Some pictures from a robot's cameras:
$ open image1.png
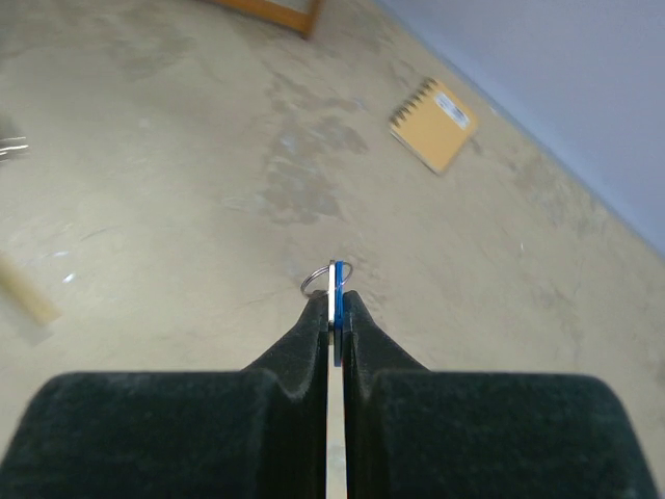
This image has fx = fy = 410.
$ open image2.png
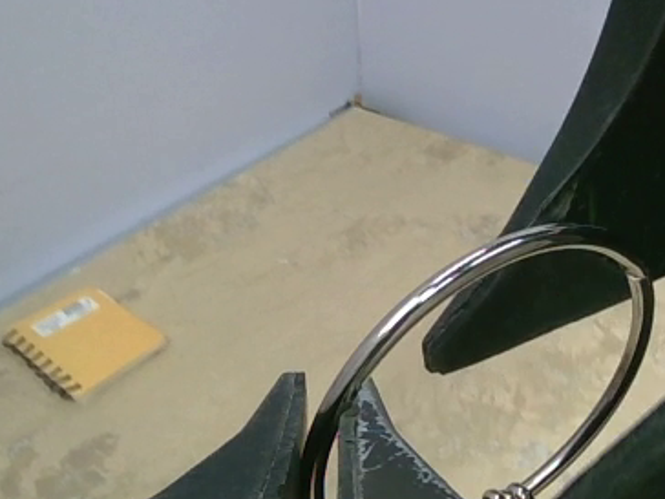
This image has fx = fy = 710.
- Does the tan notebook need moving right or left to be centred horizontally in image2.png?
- right
